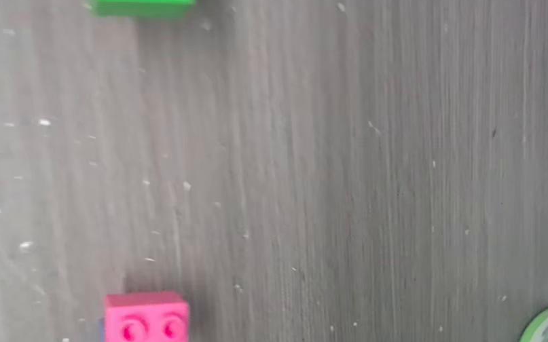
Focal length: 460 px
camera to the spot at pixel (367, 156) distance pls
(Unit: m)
0.250 m
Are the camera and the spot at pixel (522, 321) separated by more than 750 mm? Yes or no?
no
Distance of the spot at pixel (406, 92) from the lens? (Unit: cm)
25.9 cm
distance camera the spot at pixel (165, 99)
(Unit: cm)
20.3 cm
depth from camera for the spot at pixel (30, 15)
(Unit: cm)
17.9 cm
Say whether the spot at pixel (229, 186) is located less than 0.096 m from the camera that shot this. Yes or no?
no
